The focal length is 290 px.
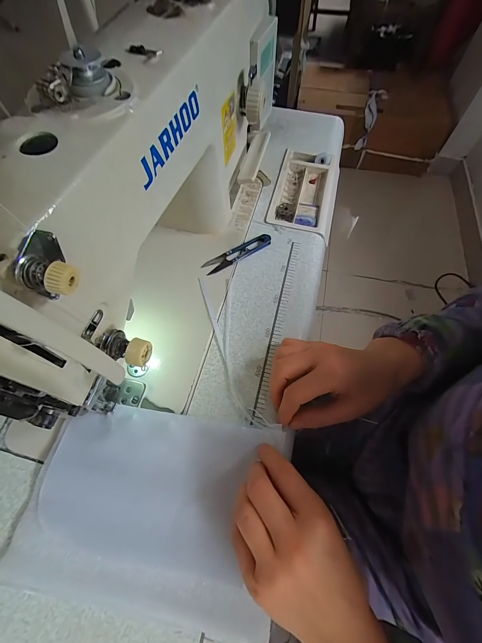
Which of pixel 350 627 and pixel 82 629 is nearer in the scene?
pixel 350 627

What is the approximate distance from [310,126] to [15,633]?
2.635 ft

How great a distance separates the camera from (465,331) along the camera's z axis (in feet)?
1.063

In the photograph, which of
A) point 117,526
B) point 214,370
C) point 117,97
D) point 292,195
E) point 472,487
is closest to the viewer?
point 117,97

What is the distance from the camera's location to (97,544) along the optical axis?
0.251 metres

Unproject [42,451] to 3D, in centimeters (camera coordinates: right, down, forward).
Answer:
(-20.2, 13.2, 29.1)

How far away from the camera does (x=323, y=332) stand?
1247mm

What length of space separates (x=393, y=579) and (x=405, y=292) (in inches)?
45.97

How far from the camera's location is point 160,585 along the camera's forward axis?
239 mm

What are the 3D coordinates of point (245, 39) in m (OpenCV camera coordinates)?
(0.005, -0.317, 0.323)

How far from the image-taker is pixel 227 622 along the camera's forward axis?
225 millimetres

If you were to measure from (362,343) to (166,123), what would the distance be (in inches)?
47.52

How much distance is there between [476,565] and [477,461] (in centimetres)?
7.1

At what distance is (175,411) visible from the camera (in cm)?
30.9

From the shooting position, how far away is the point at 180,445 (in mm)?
285

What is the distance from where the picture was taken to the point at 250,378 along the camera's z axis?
1.072 feet

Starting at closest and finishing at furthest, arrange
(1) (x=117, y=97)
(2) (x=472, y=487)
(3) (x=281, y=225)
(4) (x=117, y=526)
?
(1) (x=117, y=97) < (2) (x=472, y=487) < (4) (x=117, y=526) < (3) (x=281, y=225)

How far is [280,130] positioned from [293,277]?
349mm

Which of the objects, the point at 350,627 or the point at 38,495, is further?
the point at 38,495

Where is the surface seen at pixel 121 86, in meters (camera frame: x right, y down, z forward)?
(-0.080, -0.158, 0.192)

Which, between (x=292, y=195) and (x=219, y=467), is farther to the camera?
(x=292, y=195)

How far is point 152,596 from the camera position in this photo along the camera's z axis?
0.776 feet

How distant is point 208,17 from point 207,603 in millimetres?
509
